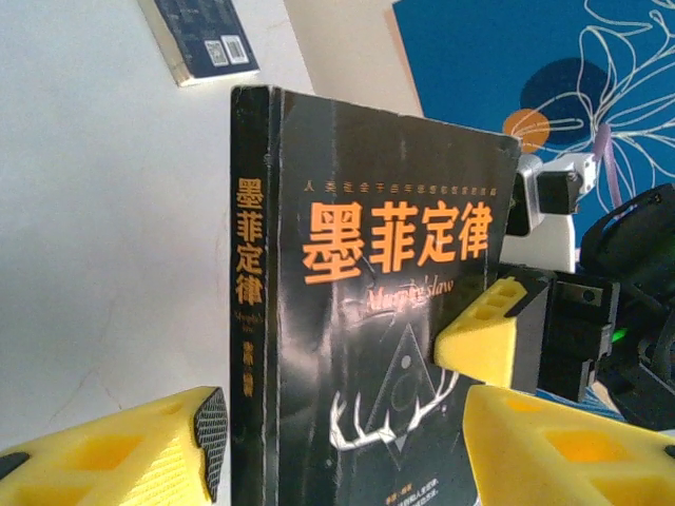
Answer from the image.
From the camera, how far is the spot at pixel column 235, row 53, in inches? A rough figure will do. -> Looks like 18 inches.
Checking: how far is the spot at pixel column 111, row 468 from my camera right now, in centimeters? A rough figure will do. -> Somewhere near 6 centimeters.
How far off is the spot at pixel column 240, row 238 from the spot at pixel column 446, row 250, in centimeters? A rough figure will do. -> 10 centimeters or so.
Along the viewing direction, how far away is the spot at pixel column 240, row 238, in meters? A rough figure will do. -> I'd estimate 0.13 meters.
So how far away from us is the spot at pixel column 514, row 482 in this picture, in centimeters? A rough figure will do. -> The depth is 7 centimeters.
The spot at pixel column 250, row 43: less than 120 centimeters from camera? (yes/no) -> yes
